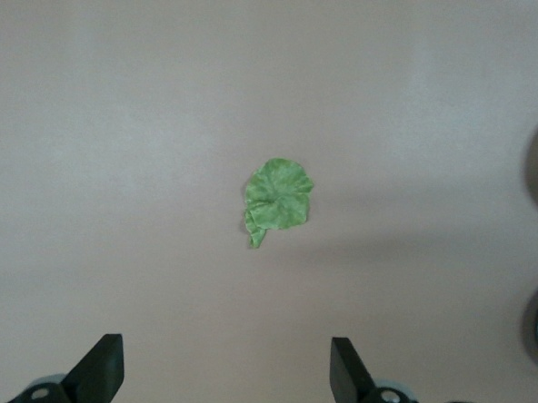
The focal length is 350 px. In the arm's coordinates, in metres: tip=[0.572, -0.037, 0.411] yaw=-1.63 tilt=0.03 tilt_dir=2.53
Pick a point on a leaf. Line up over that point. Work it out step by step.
Leaf: pixel (278, 190)
Going straight down, the gripper lands at: (247, 231)
Offset right in the picture ≈ 0.050 m
Offset up in the picture ≈ 0.066 m
Picture right, in the arm's axes = (cos(yaw), sin(yaw)) = (cos(-1.63), sin(-1.63)) = (-0.059, -0.998)
Picture up, in the arm's axes = (-sin(yaw), cos(yaw)) = (0.998, -0.059)
Move = offset right · picture right + offset up · picture up = 0.050 · (-0.059, -0.998) + 0.066 · (0.998, -0.059) = (0.063, -0.054) m
Target = tip + move = (0.572, -0.037) + (0.063, -0.054) = (0.635, -0.091) m
Length of the move = √(0.063² + (-0.054)²) = 0.083 m
Already lined up (within 0.02 m)? 0.083 ≥ 0.02, so no
